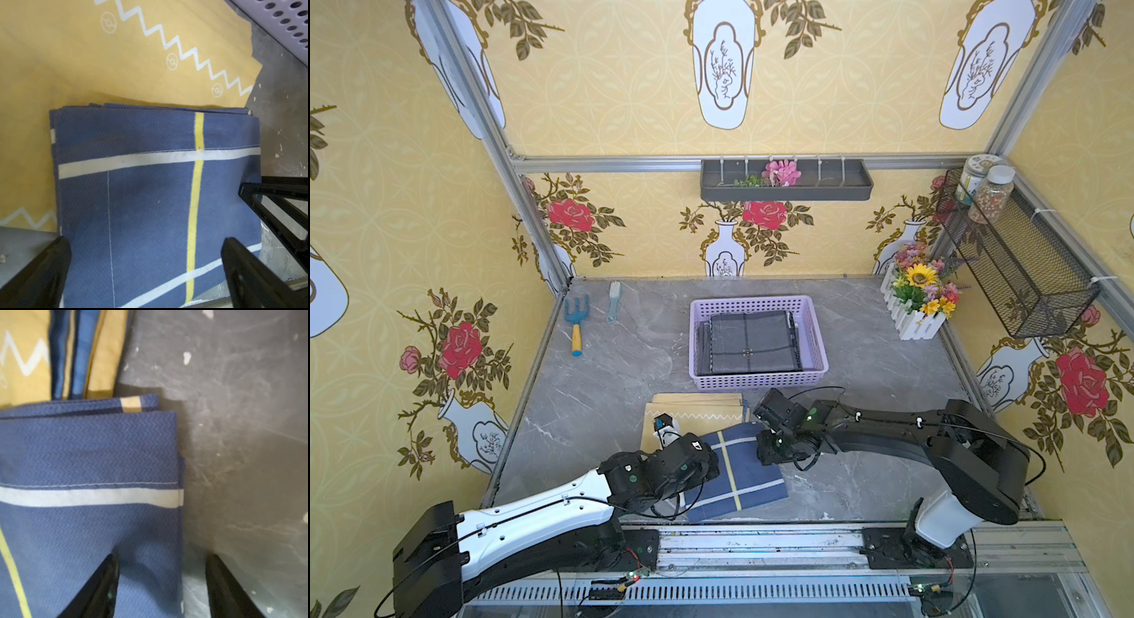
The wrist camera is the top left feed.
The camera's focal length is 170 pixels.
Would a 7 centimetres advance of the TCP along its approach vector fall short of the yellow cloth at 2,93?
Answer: no
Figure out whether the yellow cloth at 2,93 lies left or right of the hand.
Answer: left
